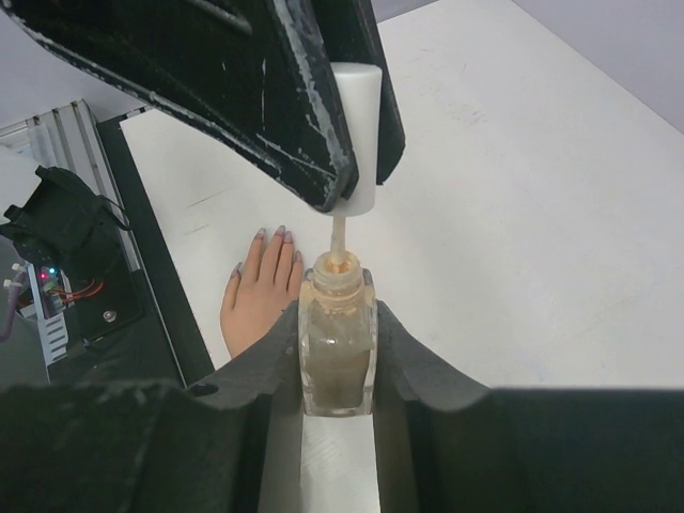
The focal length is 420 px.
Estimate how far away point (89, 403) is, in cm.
3.4
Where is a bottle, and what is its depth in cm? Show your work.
Pixel: (338, 305)
Edge pixels: (337, 252), (337, 416)
Size in the image = 416 − 252 = 164 px
Physical size ≈ 4.6 cm
Depth = focal length × physical size ÷ size in the image = 420 × 4.6 ÷ 164 = 11.8 cm
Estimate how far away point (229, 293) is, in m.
0.470
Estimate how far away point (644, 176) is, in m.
0.549
